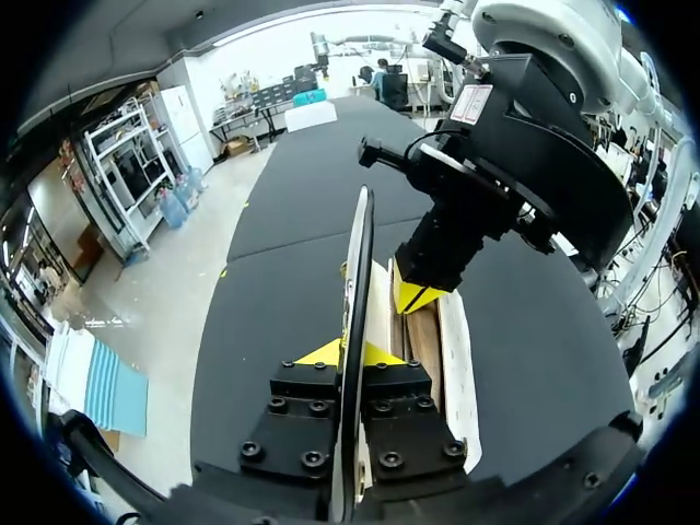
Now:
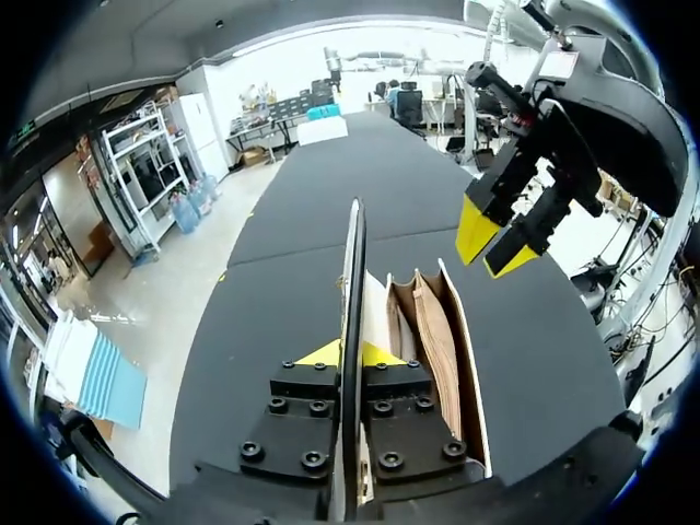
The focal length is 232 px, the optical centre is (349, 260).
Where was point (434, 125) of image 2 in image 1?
[420, 107]
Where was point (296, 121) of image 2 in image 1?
[281, 108]
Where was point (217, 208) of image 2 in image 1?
[203, 201]
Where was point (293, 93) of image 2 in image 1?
[276, 80]
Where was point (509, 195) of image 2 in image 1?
moved
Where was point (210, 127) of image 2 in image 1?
[193, 119]
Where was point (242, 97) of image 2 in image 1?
[224, 87]
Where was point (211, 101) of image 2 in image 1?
[193, 92]
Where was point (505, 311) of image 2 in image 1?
[512, 293]
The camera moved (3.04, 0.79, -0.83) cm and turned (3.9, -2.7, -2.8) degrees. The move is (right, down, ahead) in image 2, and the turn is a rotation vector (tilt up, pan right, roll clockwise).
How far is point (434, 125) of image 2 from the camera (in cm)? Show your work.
Same point in image 1: (420, 107)
Lens distortion: too large to triangulate
Depth ≈ 463.1 cm
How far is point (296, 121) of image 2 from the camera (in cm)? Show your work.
Same point in image 1: (281, 108)
Lens distortion: too large to triangulate
Depth ≈ 424.6 cm
